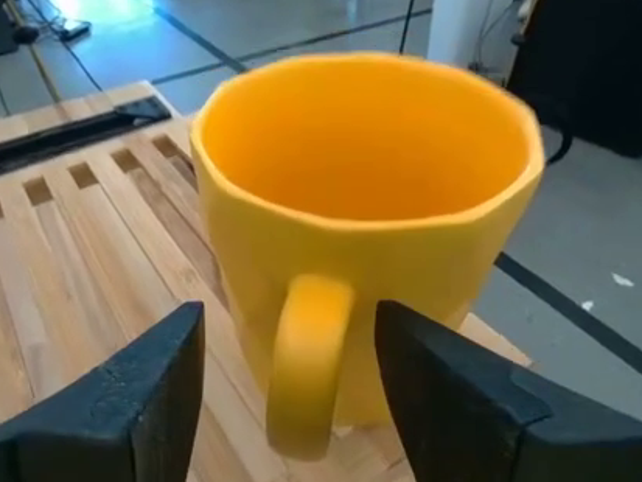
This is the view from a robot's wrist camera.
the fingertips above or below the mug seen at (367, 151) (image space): Below
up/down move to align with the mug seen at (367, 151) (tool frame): Up: 2 cm
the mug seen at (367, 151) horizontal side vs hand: Right
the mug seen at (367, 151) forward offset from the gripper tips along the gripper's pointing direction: 7 cm
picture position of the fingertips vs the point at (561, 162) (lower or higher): Lower
